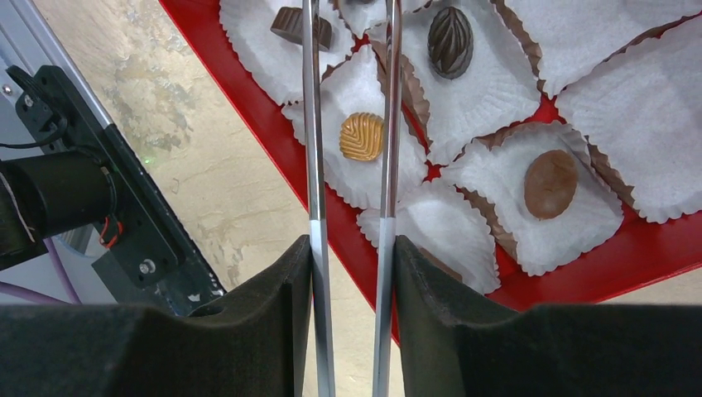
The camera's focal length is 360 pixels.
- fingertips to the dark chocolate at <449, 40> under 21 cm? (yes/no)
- Yes
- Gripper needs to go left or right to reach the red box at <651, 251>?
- Right
